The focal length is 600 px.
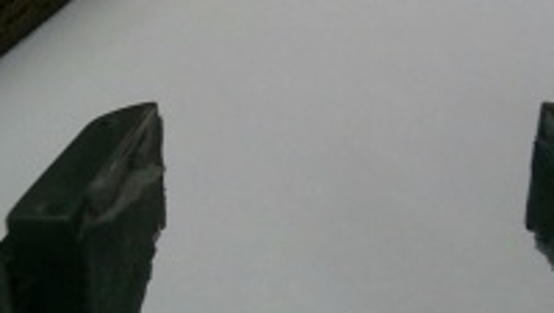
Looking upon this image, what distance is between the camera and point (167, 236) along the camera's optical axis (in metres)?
0.261

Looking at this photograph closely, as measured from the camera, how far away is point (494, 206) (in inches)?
8.77

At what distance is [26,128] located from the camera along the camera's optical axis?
337 millimetres

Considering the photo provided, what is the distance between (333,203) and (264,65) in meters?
0.097

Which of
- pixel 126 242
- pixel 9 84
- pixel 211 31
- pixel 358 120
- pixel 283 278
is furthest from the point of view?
pixel 9 84

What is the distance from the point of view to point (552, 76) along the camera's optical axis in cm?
25.0

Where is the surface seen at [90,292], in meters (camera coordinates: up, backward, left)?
(-0.016, -0.073, 0.022)

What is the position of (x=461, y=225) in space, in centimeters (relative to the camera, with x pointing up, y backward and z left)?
(-2.5, -22.3, -6.8)

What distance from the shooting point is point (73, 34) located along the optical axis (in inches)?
15.00

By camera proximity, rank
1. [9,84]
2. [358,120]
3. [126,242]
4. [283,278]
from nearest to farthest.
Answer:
[126,242] < [283,278] < [358,120] < [9,84]

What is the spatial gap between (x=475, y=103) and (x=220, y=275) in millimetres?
127

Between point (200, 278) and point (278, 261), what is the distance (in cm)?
3.2

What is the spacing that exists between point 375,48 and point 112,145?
0.731ft

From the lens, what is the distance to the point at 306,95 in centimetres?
28.6

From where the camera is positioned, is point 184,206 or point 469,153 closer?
point 469,153

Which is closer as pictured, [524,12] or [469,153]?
[469,153]

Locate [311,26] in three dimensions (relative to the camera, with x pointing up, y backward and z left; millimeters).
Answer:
(69, -316, -19)

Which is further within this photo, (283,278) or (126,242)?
(283,278)

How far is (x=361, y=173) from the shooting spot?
0.821 ft

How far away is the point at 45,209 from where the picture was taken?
0.072m

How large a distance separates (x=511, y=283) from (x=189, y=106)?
17.4 cm

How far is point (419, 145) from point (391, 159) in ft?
0.043

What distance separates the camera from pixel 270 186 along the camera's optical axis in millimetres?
260
